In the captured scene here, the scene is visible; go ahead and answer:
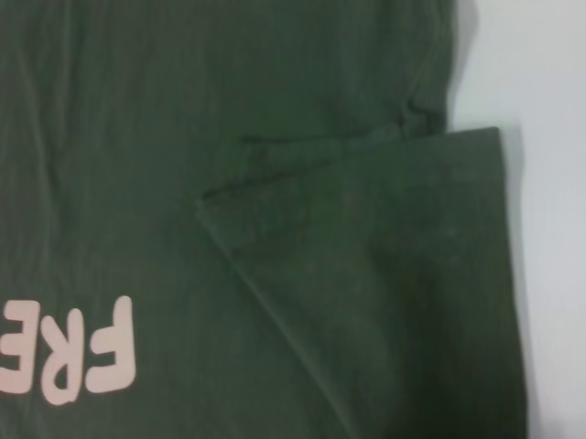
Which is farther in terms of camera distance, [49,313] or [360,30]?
[49,313]

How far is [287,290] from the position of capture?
23.3 cm

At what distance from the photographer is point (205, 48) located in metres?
0.300

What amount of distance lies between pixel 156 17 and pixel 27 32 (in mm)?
127

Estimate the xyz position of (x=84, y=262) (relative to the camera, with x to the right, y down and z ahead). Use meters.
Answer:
(-0.119, 0.023, 0.312)

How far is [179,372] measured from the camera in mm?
263

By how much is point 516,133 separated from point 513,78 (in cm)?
2.3

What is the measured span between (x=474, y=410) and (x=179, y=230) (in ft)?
0.530

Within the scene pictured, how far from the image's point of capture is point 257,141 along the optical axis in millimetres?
266

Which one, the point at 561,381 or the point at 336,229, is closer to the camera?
the point at 561,381

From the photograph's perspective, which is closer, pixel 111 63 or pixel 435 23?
pixel 435 23

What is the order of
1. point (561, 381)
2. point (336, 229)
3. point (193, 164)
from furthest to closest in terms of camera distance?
point (193, 164) → point (336, 229) → point (561, 381)

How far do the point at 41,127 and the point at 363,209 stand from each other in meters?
0.241

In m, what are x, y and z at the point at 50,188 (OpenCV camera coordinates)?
(-0.150, -0.020, 0.340)

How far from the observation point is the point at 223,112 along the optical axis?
0.929 feet

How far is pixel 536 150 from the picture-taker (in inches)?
8.04

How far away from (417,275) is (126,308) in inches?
6.20

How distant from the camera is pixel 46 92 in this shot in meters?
0.363

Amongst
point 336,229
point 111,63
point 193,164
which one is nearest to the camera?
point 336,229

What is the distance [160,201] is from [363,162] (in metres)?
0.120

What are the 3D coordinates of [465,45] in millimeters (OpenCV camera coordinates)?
(68, -71, 227)

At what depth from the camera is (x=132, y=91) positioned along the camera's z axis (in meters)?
0.321

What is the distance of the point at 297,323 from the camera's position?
22.8 cm
